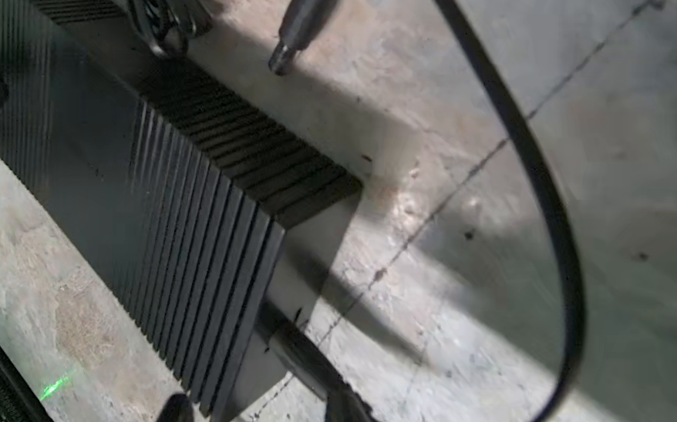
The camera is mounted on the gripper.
Given point [608, 118] and point [393, 415], return the one farther from the camera. point [393, 415]
How much further from the camera does point [245, 396] appear to be than point [507, 316] (inches)? 0.9 inches
How far are point [417, 144] and point [608, 118] from each other (inches)? 1.3 inches
Could you estimate how far point [417, 144] is from the camera (inches)? 4.4 inches
Camera distance of point [601, 242] (inches)? 3.9 inches
Where along the depth axis is point [515, 339], counting from the camera (inches)? 4.5 inches
How far apart, point to point, are point [245, 396] and point [393, 415] (inches)? 1.4 inches
